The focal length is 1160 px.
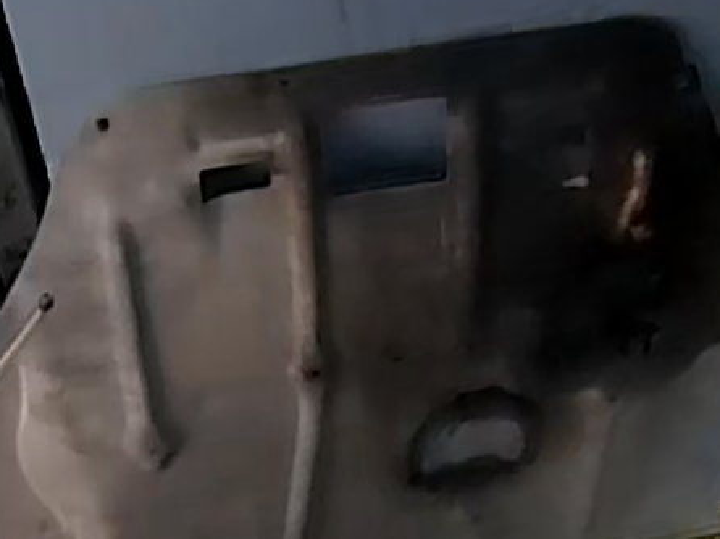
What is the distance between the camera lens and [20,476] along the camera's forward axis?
1170mm

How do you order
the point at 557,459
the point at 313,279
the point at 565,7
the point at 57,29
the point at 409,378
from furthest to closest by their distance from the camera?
1. the point at 557,459
2. the point at 409,378
3. the point at 313,279
4. the point at 565,7
5. the point at 57,29

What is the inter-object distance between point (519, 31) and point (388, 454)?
51.1 centimetres

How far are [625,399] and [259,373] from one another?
396mm

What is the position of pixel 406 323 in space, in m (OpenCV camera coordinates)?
(0.044, 0.052, 1.137)

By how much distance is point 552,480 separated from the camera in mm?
1348

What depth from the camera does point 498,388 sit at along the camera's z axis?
122.9 cm

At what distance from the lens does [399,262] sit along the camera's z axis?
108.5cm

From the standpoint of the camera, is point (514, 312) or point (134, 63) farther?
point (514, 312)

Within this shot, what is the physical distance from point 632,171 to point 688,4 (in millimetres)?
169

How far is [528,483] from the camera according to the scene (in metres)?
1.359

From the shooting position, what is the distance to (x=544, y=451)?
131.3cm

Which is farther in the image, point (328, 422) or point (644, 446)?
point (644, 446)

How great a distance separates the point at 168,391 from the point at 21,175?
272 mm

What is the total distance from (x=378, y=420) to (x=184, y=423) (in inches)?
8.04

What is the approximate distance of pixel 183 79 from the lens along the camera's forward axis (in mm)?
908

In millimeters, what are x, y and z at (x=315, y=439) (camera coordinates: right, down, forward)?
(-46, 173, 1204)

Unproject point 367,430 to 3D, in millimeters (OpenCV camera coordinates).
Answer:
(7, 167, 1240)

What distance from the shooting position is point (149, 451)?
3.733 ft

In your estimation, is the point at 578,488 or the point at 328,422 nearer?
the point at 328,422

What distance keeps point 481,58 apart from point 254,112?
0.197m

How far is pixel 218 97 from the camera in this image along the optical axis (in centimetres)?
93.4

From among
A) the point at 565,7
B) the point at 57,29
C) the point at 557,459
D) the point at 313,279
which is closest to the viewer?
the point at 57,29
